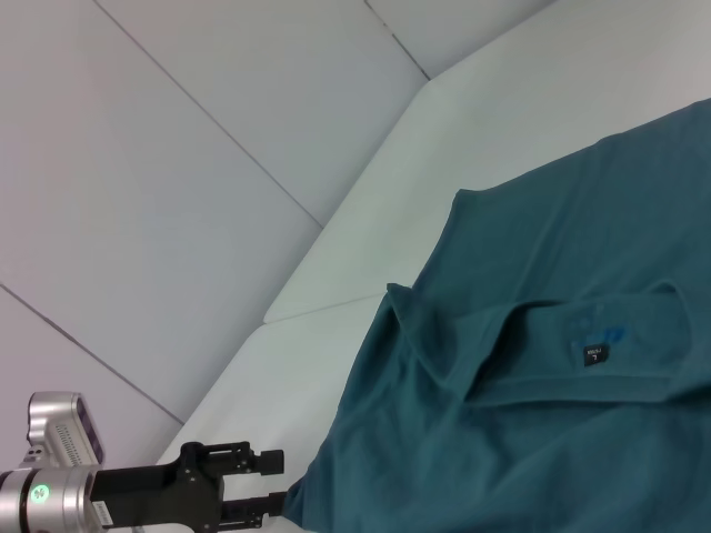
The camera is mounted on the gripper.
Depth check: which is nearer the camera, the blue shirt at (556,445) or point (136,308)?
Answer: the blue shirt at (556,445)
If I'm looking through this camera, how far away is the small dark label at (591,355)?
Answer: 423 mm
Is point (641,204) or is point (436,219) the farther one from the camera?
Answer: point (436,219)
